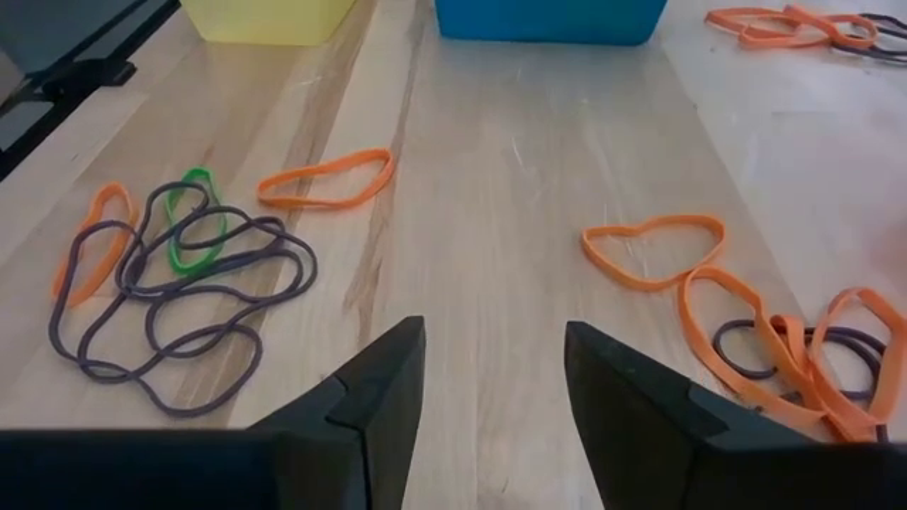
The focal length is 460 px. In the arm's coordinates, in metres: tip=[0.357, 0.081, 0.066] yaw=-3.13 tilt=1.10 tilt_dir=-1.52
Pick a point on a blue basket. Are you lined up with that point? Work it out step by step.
Blue basket: pixel (597, 21)
Going straight down, the gripper lands at: (501, 448)
Gap right in the image: about 0.091 m
Gap up in the image: about 0.301 m
Image right, in the arm's axes = (cos(yaw), sin(yaw)) = (cos(-3.13), sin(-3.13)) = (-1.000, -0.012)
Image up, in the arm's axes = (-sin(yaw), cos(yaw)) = (0.012, -1.000)
Move = gap right * image right + gap up * image up = 0.091 * (-1.000, -0.012) + 0.301 * (0.012, -1.000) = (-0.087, -0.302) m
Goal = tip + move = (0.357, 0.081) + (-0.087, -0.302) = (0.270, -0.221) m
Length of the move = sqrt((-0.087)^2 + (-0.302)^2) = 0.314 m
Lined up (within 0.02 m)? 0.314 >= 0.02, so no
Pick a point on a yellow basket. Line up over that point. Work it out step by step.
Yellow basket: pixel (303, 27)
Going straight down, the gripper lands at: (501, 448)
Gap right in the image: about -0.131 m
Gap up in the image: about 0.311 m
Image right, in the arm's axes = (cos(yaw), sin(yaw)) = (cos(-3.13), sin(-3.13)) = (-1.000, -0.012)
Image up, in the arm's axes = (-sin(yaw), cos(yaw)) = (0.012, -1.000)
Move = gap right * image right + gap up * image up = -0.131 * (-1.000, -0.012) + 0.311 * (0.012, -1.000) = (0.135, -0.309) m
Goal = tip + move = (0.357, 0.081) + (0.135, -0.309) = (0.492, -0.228) m
Length of the move = sqrt(0.135^2 + (-0.309)^2) = 0.337 m
Lined up before moving (within 0.02 m)? 0.337 >= 0.02, so no
